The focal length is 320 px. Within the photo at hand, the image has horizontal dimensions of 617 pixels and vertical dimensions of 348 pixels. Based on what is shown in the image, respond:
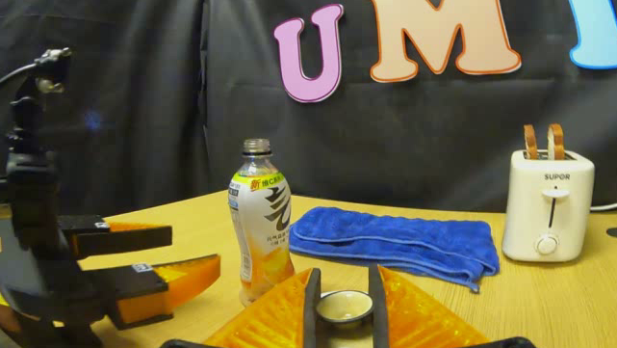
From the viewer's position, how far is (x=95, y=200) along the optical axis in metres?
0.898

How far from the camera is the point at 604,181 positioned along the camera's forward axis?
0.425 meters

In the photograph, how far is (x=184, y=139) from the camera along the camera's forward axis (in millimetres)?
1134

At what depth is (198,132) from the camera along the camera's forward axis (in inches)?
46.72

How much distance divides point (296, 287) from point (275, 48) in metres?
1.020

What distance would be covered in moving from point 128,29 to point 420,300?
128.9 cm

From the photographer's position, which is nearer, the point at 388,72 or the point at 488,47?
the point at 488,47

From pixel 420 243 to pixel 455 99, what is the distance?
17.04 inches

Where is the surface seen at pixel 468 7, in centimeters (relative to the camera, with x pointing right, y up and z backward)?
(38.0, 45.4, -56.5)

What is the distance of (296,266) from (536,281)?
13.57 inches

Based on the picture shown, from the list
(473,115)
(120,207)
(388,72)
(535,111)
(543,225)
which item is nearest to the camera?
(543,225)

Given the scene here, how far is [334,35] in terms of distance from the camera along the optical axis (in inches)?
31.96

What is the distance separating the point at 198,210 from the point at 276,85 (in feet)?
1.732

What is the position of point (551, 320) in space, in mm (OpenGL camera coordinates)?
(243, -191, -213)

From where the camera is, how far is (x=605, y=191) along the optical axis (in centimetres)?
42.6

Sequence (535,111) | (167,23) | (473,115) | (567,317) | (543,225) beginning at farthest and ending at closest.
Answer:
(167,23) > (473,115) > (535,111) > (543,225) > (567,317)

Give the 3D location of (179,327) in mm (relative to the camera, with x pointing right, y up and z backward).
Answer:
(-153, -202, -289)

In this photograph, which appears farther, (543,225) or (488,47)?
(488,47)

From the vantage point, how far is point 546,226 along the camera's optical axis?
31.7cm

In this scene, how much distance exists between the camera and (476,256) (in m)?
0.367

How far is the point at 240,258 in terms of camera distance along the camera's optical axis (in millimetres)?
477

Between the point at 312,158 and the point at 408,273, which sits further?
the point at 312,158

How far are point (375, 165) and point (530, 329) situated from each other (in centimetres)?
64.1
